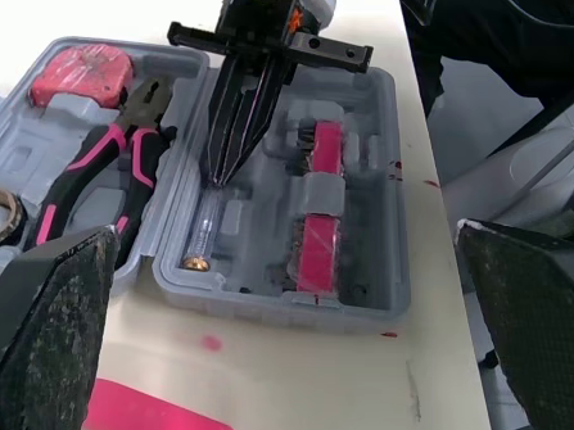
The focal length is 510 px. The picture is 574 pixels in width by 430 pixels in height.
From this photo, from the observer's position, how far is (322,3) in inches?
9.63

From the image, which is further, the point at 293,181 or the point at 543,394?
the point at 293,181

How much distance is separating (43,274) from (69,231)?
190mm

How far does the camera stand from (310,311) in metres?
0.216

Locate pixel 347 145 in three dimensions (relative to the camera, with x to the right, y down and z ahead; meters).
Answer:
(0.034, -0.039, 0.290)

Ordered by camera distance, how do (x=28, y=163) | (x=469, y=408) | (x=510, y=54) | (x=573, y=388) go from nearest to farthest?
(x=573, y=388), (x=469, y=408), (x=28, y=163), (x=510, y=54)

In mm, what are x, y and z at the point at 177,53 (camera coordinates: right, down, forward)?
(-74, -109, 333)

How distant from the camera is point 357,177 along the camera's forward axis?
280mm

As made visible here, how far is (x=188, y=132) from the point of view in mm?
279

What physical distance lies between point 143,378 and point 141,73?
0.688ft

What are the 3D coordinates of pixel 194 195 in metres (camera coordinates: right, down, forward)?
(-0.047, -0.009, 0.253)

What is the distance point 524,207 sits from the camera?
42.7 cm

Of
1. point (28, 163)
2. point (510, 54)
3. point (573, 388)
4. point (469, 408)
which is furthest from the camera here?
point (510, 54)

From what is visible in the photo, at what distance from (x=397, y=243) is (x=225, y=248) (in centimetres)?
8.2

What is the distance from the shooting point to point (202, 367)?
8.25 inches

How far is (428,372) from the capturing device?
0.217 metres

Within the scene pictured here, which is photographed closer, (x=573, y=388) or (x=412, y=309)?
(x=573, y=388)

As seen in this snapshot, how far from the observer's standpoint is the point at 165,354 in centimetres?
21.2

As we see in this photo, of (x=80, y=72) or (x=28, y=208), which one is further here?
(x=80, y=72)

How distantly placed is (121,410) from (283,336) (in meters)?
0.072

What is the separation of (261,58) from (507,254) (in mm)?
193

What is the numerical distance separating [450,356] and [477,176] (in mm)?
290

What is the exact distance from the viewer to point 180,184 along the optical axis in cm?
25.5
